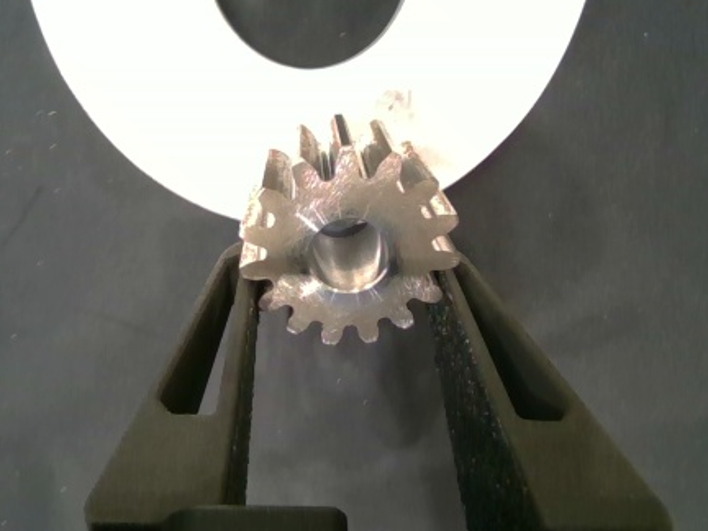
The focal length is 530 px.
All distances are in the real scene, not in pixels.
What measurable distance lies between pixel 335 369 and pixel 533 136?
3.81 inches

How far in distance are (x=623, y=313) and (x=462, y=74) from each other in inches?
3.96

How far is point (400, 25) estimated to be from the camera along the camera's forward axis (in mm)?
138

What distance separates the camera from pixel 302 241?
101 mm

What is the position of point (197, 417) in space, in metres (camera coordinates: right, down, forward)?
(-0.022, 0.021, 0.073)

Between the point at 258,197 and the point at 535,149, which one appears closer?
the point at 258,197

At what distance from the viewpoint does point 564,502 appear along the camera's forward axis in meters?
0.069

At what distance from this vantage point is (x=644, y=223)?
17.5cm

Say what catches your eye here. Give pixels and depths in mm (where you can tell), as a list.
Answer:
- white ring-shaped plate [135,77]
- smaller gear [344,253]: 111 mm

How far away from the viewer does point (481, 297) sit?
0.338ft

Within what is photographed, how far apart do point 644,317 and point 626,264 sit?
0.022m

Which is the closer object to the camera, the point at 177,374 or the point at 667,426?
the point at 177,374

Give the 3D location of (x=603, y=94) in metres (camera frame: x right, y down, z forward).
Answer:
(0.069, -0.048, 0.157)

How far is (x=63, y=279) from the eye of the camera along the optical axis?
160mm

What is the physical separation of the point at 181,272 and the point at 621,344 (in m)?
0.151

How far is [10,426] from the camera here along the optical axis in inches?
7.09

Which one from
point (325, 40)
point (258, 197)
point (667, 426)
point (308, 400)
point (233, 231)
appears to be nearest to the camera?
point (258, 197)

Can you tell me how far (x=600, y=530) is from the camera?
0.218 feet
